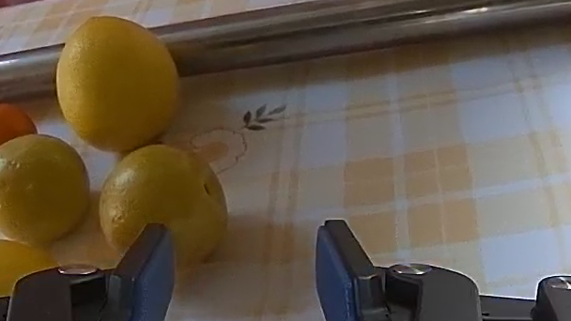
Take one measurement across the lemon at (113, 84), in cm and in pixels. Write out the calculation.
Physical span ≈ 5.5 cm
Edges: (55, 84), (177, 84)
Apparent span = 177 − 55 = 122 px
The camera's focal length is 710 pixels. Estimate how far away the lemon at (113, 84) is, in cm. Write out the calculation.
Depth = focal length × physical span ÷ apparent span = 710 × 5.5 ÷ 122 = 32.0 cm
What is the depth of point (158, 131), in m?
0.31
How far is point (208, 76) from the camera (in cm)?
35.3
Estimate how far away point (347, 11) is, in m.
0.32
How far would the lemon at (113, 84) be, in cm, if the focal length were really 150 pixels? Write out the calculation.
Depth = focal length × physical span ÷ apparent span = 150 × 5.5 ÷ 122 = 6.8 cm
